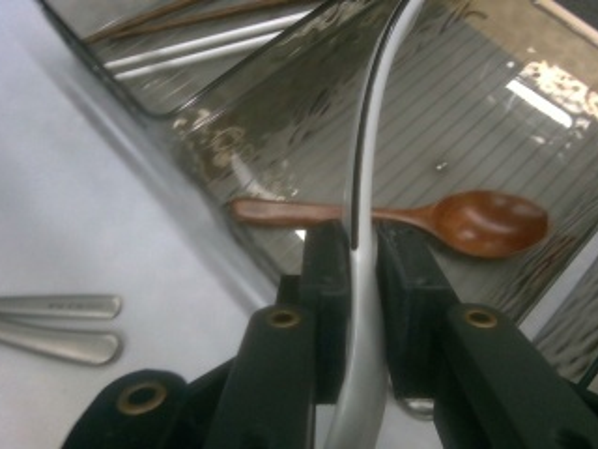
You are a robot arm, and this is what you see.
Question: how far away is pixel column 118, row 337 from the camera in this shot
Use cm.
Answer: 22.8cm

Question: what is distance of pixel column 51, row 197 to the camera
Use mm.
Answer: 260mm

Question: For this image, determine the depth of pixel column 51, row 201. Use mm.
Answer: 259mm

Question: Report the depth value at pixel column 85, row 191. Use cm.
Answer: 26.0cm

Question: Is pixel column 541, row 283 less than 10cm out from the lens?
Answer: no

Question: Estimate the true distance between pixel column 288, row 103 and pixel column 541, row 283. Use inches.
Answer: 7.1in

